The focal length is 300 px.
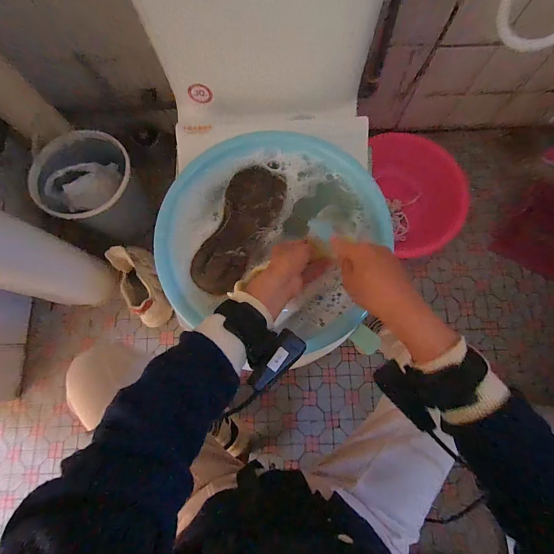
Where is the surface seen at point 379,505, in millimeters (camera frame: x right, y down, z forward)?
(151, 335, 444)

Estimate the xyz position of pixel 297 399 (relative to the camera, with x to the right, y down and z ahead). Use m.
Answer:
(0.060, 0.355, 0.878)

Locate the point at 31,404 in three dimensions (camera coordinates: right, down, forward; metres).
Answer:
(-0.710, 0.368, 0.873)

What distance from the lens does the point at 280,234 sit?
464 millimetres

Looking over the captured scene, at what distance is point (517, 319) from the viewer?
86.0 cm

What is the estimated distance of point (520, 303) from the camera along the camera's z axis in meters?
0.867

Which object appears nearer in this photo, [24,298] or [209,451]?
[209,451]

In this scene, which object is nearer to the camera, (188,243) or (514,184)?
(188,243)

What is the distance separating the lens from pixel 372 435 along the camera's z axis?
0.481 metres

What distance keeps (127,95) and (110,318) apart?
2.277 ft

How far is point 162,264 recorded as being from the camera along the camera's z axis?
1.417 feet

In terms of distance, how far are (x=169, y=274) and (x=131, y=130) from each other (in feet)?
2.576

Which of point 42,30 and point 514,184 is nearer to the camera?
point 42,30

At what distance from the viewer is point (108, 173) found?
81.8cm

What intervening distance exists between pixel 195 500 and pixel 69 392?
0.248m

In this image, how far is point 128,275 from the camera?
87.0 cm

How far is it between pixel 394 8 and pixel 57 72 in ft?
2.743

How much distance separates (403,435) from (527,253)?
0.814 metres

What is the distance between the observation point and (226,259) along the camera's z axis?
0.450 metres

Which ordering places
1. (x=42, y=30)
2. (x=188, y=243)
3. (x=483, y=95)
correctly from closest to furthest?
(x=188, y=243) < (x=42, y=30) < (x=483, y=95)

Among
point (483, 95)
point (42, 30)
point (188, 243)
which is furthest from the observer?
point (483, 95)

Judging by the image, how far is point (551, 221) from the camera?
34.72 inches

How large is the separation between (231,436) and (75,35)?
3.589 feet
